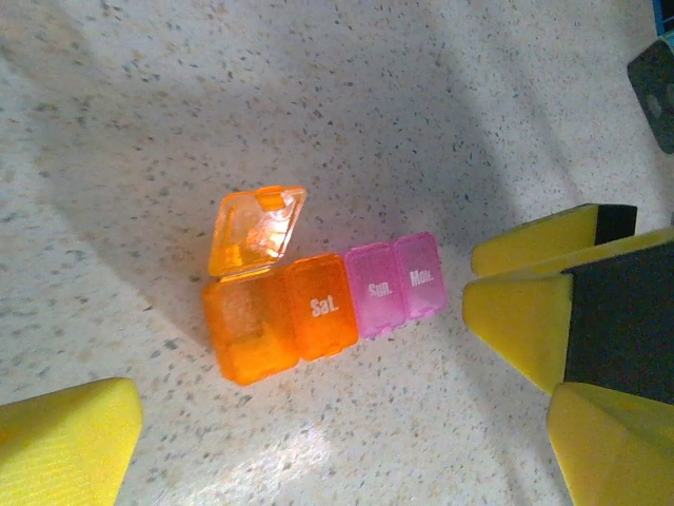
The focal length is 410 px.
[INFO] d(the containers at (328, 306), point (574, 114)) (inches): 11.9
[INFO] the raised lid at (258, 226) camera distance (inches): 5.2
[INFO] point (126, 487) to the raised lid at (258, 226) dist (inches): 4.1
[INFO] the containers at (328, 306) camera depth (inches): 6.6
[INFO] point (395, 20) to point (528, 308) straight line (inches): 7.5
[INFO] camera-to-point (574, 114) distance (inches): 13.5
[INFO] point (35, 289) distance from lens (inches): 5.2
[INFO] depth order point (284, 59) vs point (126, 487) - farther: point (284, 59)
